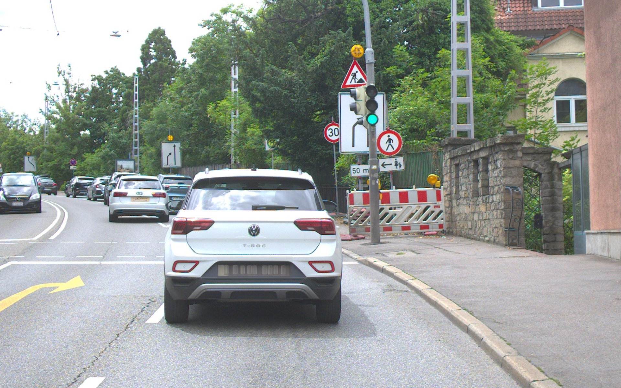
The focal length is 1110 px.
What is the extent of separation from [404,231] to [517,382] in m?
15.7

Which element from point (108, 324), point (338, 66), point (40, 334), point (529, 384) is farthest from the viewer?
point (338, 66)

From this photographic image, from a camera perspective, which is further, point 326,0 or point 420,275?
point 326,0

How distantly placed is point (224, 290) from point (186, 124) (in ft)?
198

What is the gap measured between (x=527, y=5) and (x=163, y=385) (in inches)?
1405

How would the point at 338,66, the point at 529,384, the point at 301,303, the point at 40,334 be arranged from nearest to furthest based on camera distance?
1. the point at 529,384
2. the point at 301,303
3. the point at 40,334
4. the point at 338,66

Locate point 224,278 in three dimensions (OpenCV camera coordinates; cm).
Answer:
(-76, 80, 1010)

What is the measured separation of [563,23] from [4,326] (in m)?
32.0

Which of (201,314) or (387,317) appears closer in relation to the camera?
(201,314)

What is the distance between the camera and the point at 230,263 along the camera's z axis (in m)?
10.1

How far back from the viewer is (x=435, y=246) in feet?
70.6

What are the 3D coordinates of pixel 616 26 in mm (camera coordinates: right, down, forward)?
(4735, -2492, 17024)

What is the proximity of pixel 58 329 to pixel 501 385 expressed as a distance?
4983 millimetres

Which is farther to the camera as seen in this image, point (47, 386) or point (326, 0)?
point (326, 0)

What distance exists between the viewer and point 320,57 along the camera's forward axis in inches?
1377

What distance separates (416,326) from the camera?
37.6 ft

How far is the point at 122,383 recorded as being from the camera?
27.5 ft

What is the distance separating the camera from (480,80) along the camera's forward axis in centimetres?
3015

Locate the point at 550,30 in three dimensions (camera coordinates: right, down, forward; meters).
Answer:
(8.73, -5.71, 39.94)

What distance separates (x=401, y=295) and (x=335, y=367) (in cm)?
524

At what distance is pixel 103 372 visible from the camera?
891cm

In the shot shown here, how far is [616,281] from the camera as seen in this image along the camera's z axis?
46.3ft

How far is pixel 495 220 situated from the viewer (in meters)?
21.0
